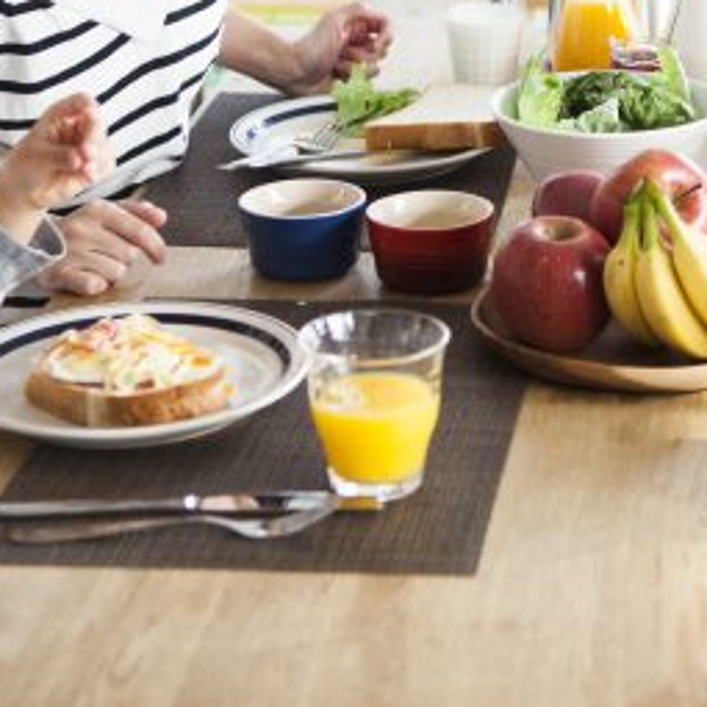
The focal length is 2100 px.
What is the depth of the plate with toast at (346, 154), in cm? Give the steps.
Edges: (230, 131), (491, 149)
Physical span: about 24.1 cm
Span in pixels = sqrt((491 - 230)^2 + (149 - 131)^2) = 262 px
Depth = focal length * physical span / span in pixels = 2100 * 24.1 / 262 = 193.2 cm
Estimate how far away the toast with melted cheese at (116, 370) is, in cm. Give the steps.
Edges: (26, 383), (232, 385)
Physical span: about 13.2 cm
Span in pixels = sqrt((232 - 26)^2 + (385 - 383)^2) = 206 px
Depth = focal length * physical span / span in pixels = 2100 * 13.2 / 206 = 134.6 cm
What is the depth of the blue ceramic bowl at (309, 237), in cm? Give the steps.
Edges: (237, 206), (367, 206)
Physical span: about 9.9 cm
Span in pixels = 367 - 237 = 130 px
Depth = focal length * physical span / span in pixels = 2100 * 9.9 / 130 = 159.9 cm
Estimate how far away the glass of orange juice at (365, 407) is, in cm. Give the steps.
Edges: (375, 309), (375, 506)
Physical span: about 11.8 cm
Span in pixels = 506 - 309 = 197 px
Depth = focal length * physical span / span in pixels = 2100 * 11.8 / 197 = 125.8 cm
